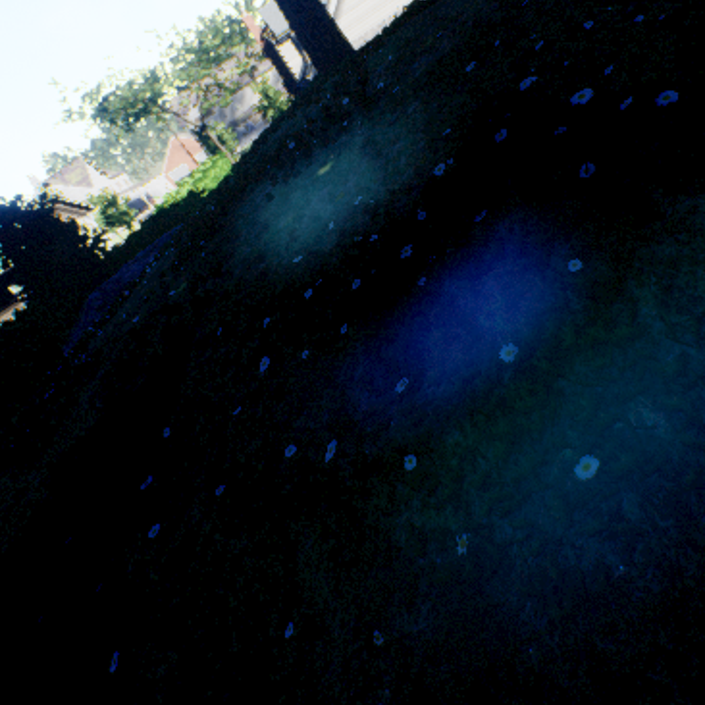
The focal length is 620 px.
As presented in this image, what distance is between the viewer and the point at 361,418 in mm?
2766

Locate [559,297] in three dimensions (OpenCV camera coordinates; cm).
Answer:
(78, -21, 227)

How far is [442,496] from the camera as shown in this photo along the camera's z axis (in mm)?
2219

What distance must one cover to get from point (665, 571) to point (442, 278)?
5.20 ft

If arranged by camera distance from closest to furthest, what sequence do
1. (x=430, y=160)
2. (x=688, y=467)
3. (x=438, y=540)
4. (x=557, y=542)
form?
(x=688, y=467) < (x=557, y=542) < (x=438, y=540) < (x=430, y=160)

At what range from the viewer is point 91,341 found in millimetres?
9430

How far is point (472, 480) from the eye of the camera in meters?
2.15

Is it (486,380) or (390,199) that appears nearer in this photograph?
(486,380)

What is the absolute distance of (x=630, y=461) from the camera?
1738 mm

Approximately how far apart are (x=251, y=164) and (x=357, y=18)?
20.8 meters

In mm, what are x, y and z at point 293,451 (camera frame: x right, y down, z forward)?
(-259, 435, 2926)

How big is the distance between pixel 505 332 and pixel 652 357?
55 cm

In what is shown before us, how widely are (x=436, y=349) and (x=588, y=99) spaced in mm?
1385

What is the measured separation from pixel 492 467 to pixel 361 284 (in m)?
1.55

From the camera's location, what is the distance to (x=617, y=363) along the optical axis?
1.97 metres

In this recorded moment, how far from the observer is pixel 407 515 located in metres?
2.29

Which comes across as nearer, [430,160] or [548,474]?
[548,474]

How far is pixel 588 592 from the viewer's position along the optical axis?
1.71m

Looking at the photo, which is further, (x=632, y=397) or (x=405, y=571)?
(x=405, y=571)

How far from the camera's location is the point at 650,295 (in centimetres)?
200

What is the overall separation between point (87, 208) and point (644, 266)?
160 ft

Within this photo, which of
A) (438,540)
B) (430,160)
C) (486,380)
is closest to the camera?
(438,540)

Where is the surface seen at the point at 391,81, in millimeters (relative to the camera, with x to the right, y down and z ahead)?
(351, -2411, 5200)
